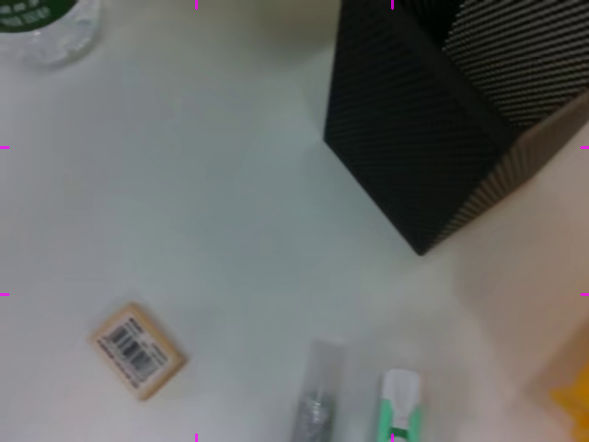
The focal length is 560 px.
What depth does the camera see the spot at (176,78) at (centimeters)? 26.9
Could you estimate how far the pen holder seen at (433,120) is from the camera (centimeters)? 17.1
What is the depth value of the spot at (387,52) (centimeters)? 17.1
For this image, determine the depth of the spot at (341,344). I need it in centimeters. 23.0
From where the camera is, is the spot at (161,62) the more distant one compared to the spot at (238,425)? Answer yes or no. yes
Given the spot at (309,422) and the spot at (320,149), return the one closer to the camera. spot at (309,422)
